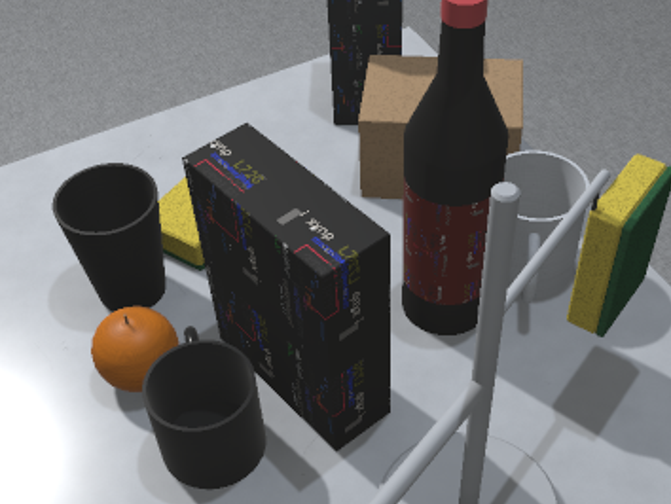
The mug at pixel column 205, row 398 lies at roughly seventy-nine centimetres from the camera.
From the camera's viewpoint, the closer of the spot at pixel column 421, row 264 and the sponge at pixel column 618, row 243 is the sponge at pixel column 618, row 243.
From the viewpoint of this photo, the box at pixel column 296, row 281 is sixty-five centimetres away.
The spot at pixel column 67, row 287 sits ninety centimetres from the camera.
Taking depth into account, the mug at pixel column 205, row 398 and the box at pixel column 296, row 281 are nineteen centimetres apart.
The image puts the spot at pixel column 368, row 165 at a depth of ninety-three centimetres.
